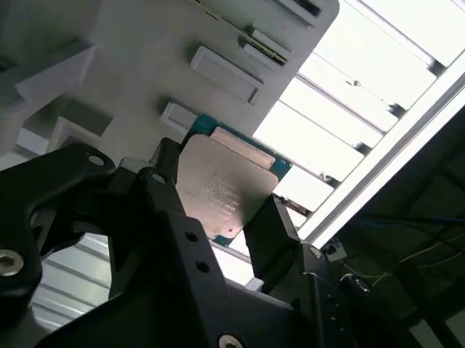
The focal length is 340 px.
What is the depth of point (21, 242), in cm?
6.6
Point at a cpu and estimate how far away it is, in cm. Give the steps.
Position in the image: (224, 187)
Opposite edges: (180, 150), (258, 210)
Span in pixels = √((258 − 180)² + (210 − 150)²) = 98 px
True span ≈ 4.3 cm
Distance from the camera = focal length × true span / span in pixels = 340 × 4.3 / 98 = 14.9 cm
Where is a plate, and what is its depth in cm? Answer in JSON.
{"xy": [137, 53], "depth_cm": 25.8}
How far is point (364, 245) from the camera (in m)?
1.371
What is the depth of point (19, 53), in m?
0.259
